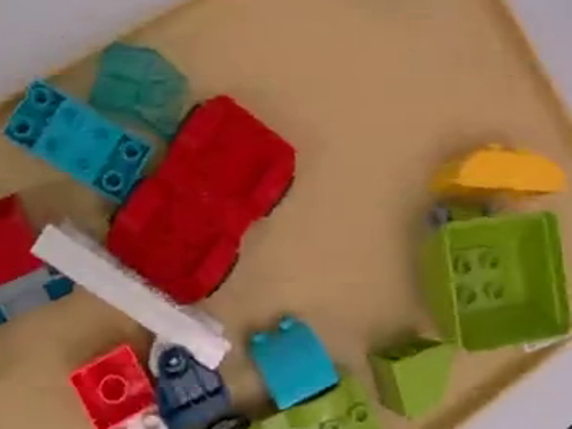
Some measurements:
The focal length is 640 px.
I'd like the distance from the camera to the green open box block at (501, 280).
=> 13.4 in
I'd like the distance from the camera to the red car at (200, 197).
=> 12.0 in
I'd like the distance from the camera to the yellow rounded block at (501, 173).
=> 13.5 in
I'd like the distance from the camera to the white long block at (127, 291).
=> 11.0 in
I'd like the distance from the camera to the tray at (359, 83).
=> 14.1 in
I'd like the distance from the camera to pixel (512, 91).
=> 15.1 in
